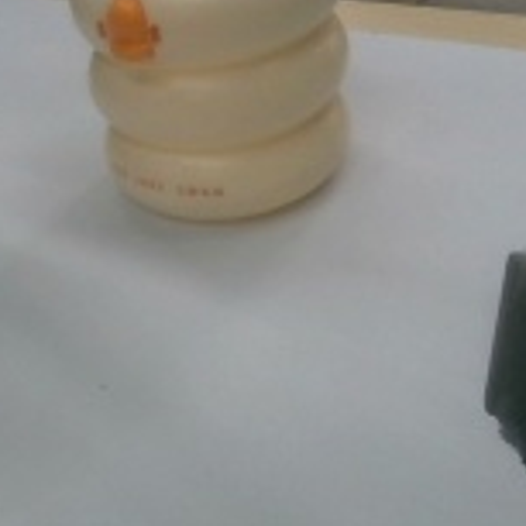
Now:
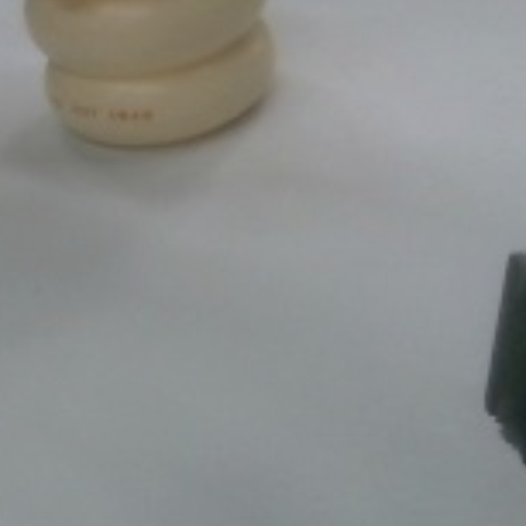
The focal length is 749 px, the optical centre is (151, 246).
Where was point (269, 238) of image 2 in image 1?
[352, 335]
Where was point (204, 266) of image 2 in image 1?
[283, 364]
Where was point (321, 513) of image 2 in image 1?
out of view
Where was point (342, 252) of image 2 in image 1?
[432, 356]
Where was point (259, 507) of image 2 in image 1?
out of view
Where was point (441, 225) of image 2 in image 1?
out of view
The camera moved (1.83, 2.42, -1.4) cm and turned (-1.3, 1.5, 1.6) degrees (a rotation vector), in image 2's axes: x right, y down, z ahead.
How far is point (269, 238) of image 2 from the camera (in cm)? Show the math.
In image 1: (352, 335)
Lens distortion: small
Corrected for the turn = (352, 335) rotated by (1.3, -1.5, -1.6) degrees = (333, 312)
Parallax in y = 312 - 238 = 74 px
Pixels from centre = 312 - 246 = 66 px
Depth = (focal length · move down - pixels from centre · move ahead) / parallax = (749 · 2.42 - 66 · (-1.4)) / 74 = (1812.58 - (-92.4)) / 74 = 1904.98 / 74 = 25.7 cm
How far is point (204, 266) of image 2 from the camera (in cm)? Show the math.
In image 1: (283, 364)
Lens distortion: small
Corrected for the turn = (283, 364) rotated by (1.3, -1.5, -1.6) degrees = (265, 343)
Parallax in y = 343 - 266 = 77 px
Pixels from centre = 343 - 246 = 97 px
Depth = (focal length · move down - pixels from centre · move ahead) / parallax = (749 · 2.42 - 97 · (-1.4)) / 77 = (1812.58 - (-135.8)) / 77 = 1948.38 / 77 = 25.3 cm
